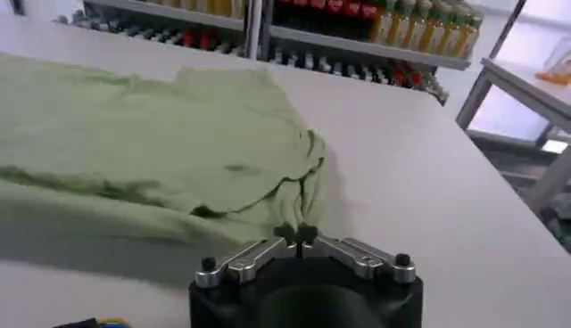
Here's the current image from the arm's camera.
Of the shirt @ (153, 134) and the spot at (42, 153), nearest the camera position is the spot at (42, 153).
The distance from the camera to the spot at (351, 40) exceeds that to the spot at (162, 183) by 37.9 inches.
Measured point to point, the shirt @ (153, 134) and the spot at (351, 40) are 43.9 inches apart.
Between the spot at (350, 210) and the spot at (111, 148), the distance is 10.6 inches.
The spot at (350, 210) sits 12.4 inches from the camera.
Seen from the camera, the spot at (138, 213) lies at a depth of 9.0 inches.
